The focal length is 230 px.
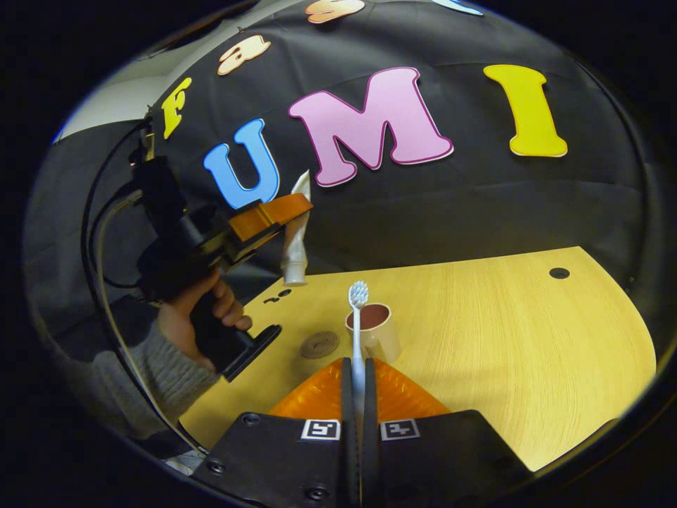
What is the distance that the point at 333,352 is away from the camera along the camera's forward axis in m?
0.404

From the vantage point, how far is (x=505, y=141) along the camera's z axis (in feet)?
1.135

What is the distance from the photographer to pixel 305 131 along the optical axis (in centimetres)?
51.3

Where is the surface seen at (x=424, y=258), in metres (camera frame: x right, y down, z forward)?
(0.247, 0.014, 0.625)

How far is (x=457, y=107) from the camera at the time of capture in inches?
13.84

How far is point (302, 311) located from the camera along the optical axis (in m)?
0.616

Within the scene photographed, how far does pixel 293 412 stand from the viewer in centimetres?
7.4

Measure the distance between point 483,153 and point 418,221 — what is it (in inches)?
10.34

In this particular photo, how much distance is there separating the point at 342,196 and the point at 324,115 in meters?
0.256

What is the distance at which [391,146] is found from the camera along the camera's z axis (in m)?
0.466

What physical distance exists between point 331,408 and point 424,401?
0.043 m

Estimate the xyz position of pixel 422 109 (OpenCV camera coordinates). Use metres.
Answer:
(0.178, -0.371, 0.388)

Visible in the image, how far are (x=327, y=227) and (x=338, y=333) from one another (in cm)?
35.5

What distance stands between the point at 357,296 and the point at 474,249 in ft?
1.699

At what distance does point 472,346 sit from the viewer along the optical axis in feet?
0.963

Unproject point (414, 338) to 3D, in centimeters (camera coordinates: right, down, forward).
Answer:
(13.6, 17.4, 37.1)

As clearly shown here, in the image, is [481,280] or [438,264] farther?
[438,264]

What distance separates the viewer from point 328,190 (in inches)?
23.49

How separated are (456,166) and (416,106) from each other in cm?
18.7

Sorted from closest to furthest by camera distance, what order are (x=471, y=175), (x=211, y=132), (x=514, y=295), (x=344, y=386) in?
(x=344, y=386) → (x=514, y=295) → (x=471, y=175) → (x=211, y=132)

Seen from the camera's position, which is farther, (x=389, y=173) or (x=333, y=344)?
(x=389, y=173)

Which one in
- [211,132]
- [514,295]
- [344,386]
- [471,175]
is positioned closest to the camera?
[344,386]

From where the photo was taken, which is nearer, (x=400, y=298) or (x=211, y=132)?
(x=400, y=298)
